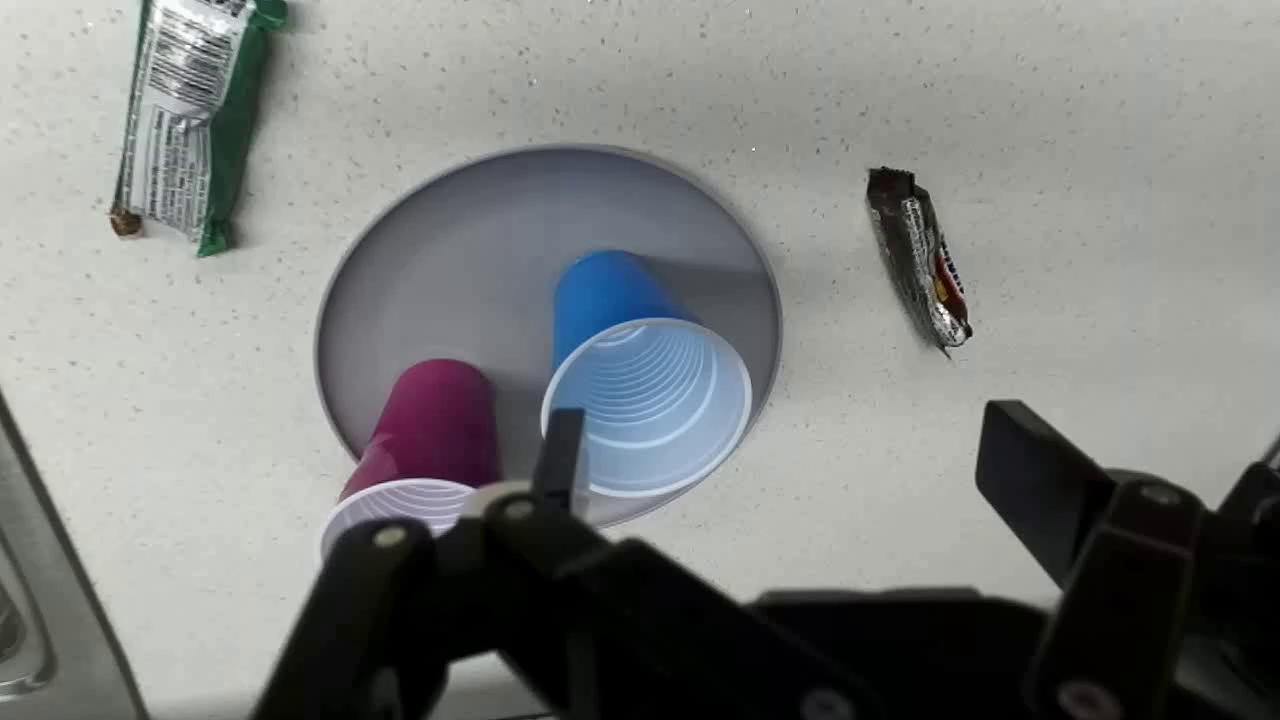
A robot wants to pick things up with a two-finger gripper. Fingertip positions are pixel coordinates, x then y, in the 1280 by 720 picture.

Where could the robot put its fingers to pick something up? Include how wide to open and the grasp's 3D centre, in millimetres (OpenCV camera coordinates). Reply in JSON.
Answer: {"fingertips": [[875, 277], [956, 228]], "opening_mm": 54, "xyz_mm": [160, -59, 436]}

